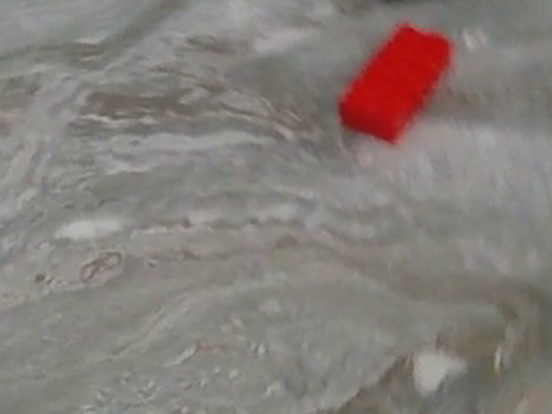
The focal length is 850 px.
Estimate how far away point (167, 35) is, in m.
0.505
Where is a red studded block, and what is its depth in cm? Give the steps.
Location: (399, 78)
Edges: (361, 132), (430, 32)
Apparent span = sqrt((430 - 361)^2 + (132 - 32)^2) = 121 px
Actual span ≈ 6.5 cm
Depth = focal length * actual span / apparent span = 850 * 6.5 / 121 = 45.7 cm
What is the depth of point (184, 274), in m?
0.389
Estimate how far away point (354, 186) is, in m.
0.409
